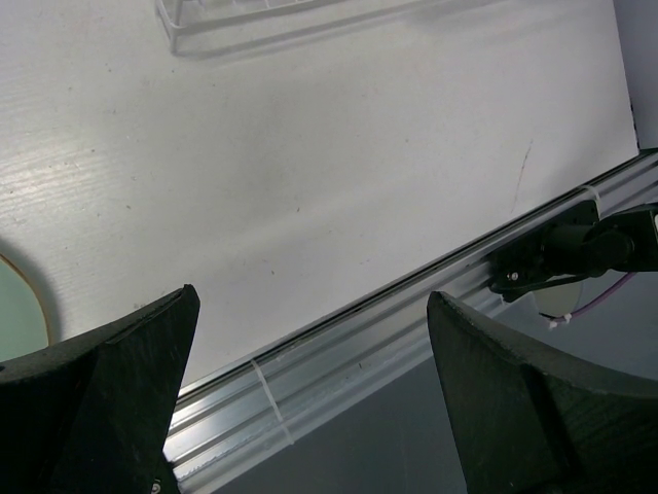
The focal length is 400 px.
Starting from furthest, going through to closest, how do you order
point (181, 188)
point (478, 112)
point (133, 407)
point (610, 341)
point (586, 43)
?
point (610, 341) > point (586, 43) > point (478, 112) > point (181, 188) > point (133, 407)

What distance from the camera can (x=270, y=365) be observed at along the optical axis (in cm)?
39.0

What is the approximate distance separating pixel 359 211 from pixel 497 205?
19.4cm

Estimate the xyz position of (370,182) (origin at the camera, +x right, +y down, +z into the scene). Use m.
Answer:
(0.045, -0.070, 0.423)

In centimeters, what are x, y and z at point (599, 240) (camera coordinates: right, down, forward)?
(28.9, -1.0, 42.3)

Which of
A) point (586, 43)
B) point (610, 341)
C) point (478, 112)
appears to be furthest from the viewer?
point (610, 341)

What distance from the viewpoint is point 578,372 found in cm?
7.5

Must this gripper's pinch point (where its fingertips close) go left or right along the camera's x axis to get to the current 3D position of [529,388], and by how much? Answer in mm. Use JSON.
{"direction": "right", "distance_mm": 43}

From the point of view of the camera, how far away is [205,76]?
350 millimetres

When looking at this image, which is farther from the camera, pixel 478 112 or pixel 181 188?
pixel 478 112

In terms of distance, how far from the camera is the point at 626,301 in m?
0.611

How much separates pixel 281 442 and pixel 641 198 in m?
0.631

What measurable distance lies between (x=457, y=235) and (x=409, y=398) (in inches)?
7.74

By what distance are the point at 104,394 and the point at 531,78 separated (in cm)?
57.5

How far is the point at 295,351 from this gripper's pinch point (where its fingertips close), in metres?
0.264

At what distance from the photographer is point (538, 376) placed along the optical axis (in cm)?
7.3

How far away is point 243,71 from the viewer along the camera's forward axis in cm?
36.2

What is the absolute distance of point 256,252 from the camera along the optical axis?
37.8 centimetres

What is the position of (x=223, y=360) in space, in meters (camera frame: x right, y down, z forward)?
(-0.096, 0.103, 0.373)

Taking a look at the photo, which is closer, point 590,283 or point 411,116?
point 411,116

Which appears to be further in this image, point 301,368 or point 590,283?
point 590,283

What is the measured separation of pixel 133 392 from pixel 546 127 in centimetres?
57.4

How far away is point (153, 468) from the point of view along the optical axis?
114 millimetres

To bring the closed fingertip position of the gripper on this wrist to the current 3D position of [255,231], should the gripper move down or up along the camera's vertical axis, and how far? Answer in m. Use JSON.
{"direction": "up", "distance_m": 0.035}

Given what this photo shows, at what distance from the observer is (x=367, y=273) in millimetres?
429

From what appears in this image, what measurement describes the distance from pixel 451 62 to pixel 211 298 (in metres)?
0.368

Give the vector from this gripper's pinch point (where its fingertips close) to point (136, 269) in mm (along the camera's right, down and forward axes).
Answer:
(-155, -1, 188)
